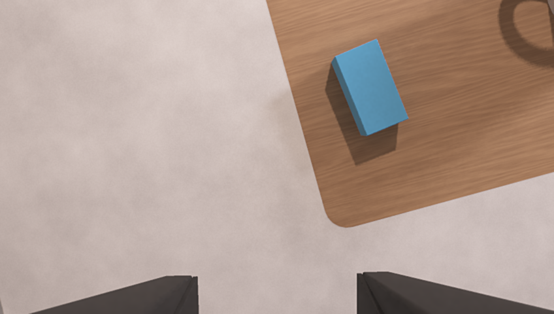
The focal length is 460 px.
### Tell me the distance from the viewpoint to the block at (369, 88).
31 cm.

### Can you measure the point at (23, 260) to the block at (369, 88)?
29 cm.

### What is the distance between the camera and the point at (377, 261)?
35 cm.

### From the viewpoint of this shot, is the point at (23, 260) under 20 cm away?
No.

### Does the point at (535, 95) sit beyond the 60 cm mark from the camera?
No.

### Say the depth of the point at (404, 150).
34 cm.

